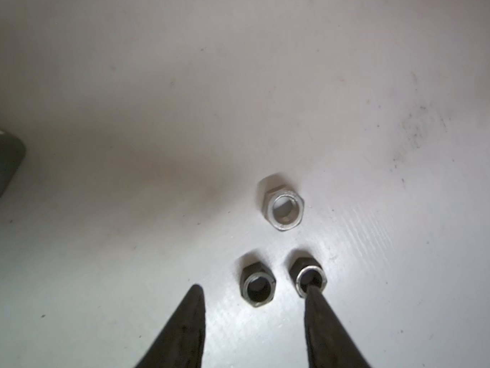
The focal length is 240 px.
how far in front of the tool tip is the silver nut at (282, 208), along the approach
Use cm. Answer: around 6.3 cm
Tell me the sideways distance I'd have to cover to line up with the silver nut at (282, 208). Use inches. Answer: 0.7 in to the right
